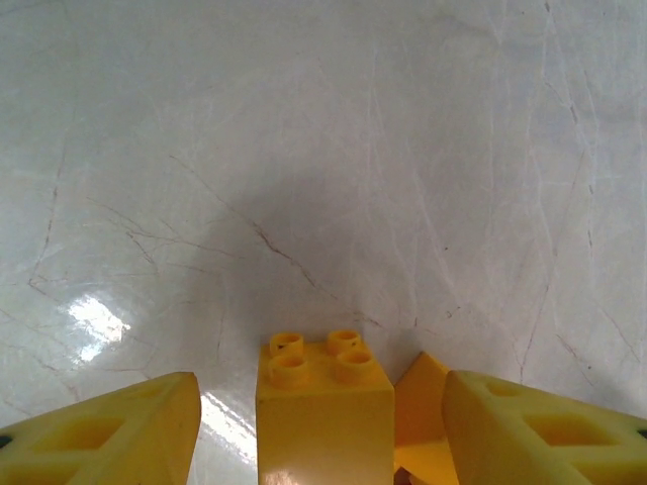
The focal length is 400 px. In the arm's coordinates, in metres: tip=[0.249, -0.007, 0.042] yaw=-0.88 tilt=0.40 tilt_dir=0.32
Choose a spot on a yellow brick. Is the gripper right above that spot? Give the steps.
Yellow brick: pixel (324, 404)
Going straight down, the gripper lands at: (321, 393)
Gap right in the picture ≈ 0.000 m
Gap up in the picture ≈ 0.000 m
Picture right, in the arm's axes = (cos(yaw), sin(yaw)) = (cos(-0.88), sin(-0.88)) = (0.637, -0.771)
Picture up, in the arm's axes = (-sin(yaw), cos(yaw)) = (0.771, 0.637)
Move = gap right × picture right + gap up × picture up = 0.000 × (0.637, -0.771) + 0.000 × (0.771, 0.637) = (0.000, 0.000) m
Target = tip + move = (0.249, -0.007) + (0.000, 0.000) = (0.249, -0.007) m
Distance to move = √(0.000² + 0.000²) = 0.000 m
Lined up (within 0.02 m)? 0.000 < 0.02, so yes
